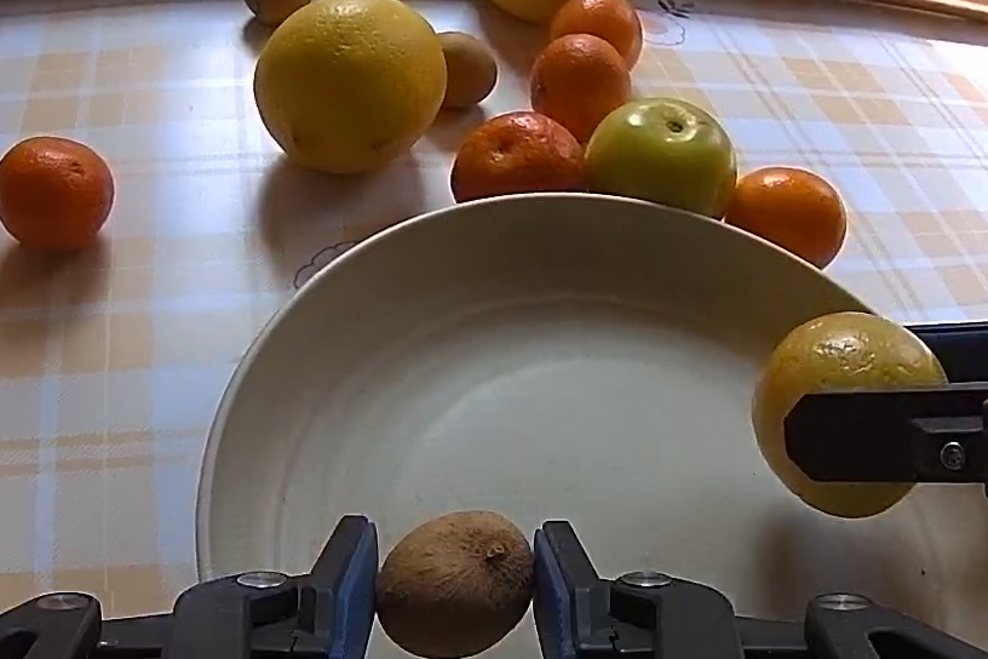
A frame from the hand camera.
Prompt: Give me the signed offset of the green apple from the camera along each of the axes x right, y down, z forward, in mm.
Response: (61, -51, 256)

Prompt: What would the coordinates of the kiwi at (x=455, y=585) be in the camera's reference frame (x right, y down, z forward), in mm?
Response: (1, 40, 134)

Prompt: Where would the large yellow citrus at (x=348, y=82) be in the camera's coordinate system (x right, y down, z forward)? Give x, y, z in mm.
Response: (-29, -68, 250)

